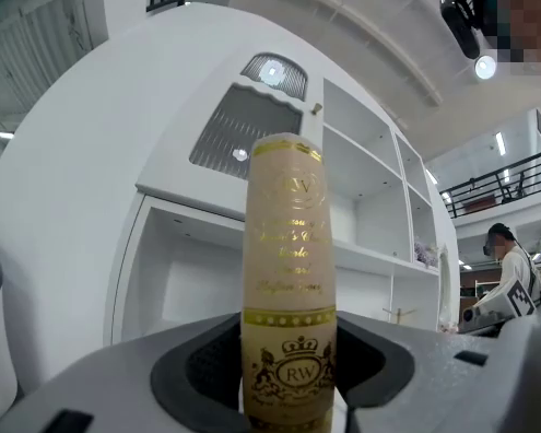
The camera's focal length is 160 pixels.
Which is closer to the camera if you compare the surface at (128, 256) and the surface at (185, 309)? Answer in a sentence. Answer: Between the surface at (128, 256) and the surface at (185, 309), the one closer to the camera is the surface at (128, 256).
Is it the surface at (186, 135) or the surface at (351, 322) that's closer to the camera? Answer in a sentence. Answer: The nearer to the camera, of the surface at (186, 135) and the surface at (351, 322), is the surface at (351, 322).
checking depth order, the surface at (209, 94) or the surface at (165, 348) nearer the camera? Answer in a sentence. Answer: Of the surface at (209, 94) and the surface at (165, 348), the shallower in depth is the surface at (165, 348).
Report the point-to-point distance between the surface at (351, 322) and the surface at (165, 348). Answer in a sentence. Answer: From the surface at (351, 322) to the surface at (165, 348) it is 89 mm.
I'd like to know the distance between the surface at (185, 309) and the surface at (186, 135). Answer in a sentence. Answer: The real-world distance between the surface at (185, 309) and the surface at (186, 135) is approximately 422 mm.
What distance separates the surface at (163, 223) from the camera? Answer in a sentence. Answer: From the lens, the surface at (163, 223) is about 287 mm away.
